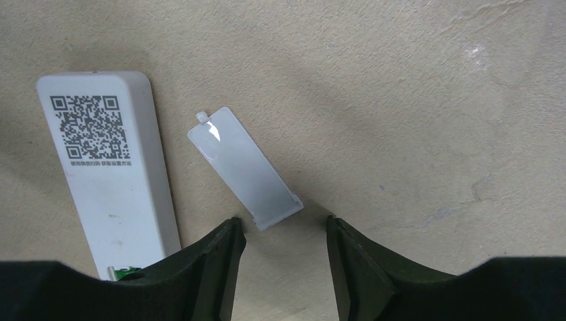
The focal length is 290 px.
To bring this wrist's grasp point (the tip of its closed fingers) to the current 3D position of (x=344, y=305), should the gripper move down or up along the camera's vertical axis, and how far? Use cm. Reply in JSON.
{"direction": "down", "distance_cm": 2.5}

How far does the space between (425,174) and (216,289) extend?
11.0cm

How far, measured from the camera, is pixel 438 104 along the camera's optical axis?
0.129m

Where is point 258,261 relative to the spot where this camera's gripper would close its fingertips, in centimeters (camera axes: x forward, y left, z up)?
(1.5, 1.5, -2.8)

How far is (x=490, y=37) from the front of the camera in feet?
0.388

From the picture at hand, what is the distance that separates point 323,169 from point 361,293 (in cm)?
7.0

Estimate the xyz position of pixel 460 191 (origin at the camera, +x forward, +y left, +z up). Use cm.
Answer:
(14.6, -8.8, -1.4)

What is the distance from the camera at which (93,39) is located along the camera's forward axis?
0.119 m

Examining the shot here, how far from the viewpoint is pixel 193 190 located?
0.146 m

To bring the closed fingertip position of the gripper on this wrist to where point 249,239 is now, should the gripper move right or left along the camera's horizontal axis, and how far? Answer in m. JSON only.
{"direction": "left", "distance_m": 0.019}

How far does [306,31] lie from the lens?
0.386 ft

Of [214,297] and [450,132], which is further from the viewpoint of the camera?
[450,132]

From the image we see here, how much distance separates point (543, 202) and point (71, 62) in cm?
23.5

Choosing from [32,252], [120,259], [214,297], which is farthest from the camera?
[32,252]

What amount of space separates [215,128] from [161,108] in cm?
2.5

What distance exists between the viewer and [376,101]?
0.422 ft

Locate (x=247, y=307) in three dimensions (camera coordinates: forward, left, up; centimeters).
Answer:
(17.8, 2.5, -8.8)

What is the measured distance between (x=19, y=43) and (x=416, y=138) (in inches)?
6.96

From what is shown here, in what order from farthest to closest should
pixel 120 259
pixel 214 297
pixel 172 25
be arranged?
pixel 120 259, pixel 172 25, pixel 214 297

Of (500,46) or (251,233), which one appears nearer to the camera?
(500,46)

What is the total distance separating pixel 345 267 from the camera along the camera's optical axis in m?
0.101

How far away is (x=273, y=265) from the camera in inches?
6.50

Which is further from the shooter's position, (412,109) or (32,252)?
(32,252)

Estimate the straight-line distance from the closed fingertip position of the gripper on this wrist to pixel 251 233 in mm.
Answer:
22

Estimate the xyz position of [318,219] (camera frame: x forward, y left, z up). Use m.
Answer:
(0.152, -0.016, -0.028)

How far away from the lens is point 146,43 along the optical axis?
0.392ft

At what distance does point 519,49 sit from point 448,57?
0.030 m
